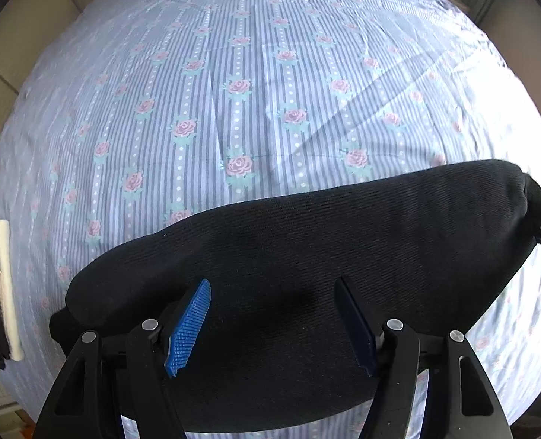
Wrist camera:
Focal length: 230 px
**Question:** What's the as-the-crow-flies distance from the point at column 115, row 348 to the point at column 266, row 134 in mm?
**Answer:** 180

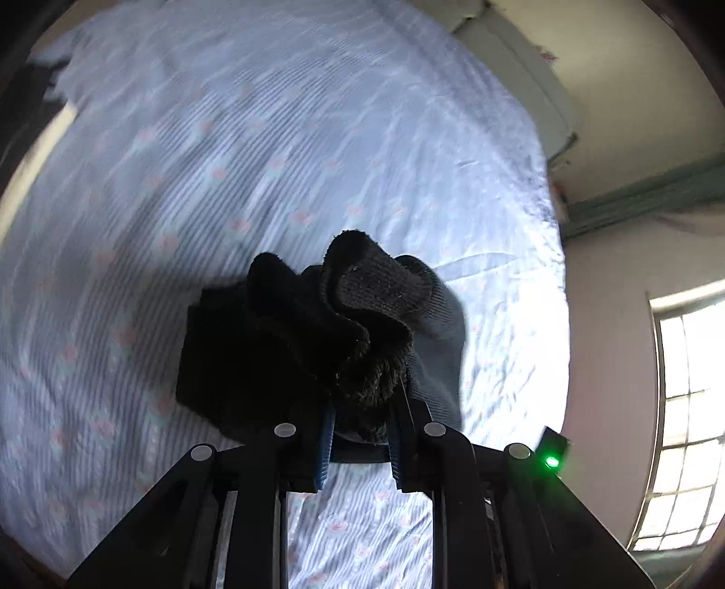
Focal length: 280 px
**Question:** What's the as-the-crow-flies distance from the point at column 317, row 134 to the point at column 229, row 166 in mm?
**Answer:** 125

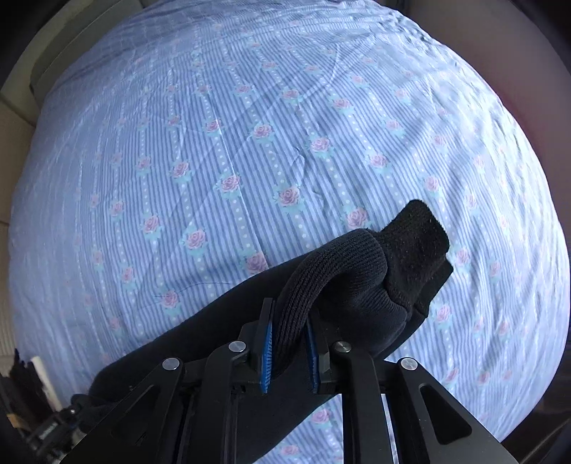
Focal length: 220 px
**Question:** What's the as-the-crow-flies distance from the point at column 336, row 365 to the point at column 404, row 350 in mm?
**Answer:** 163

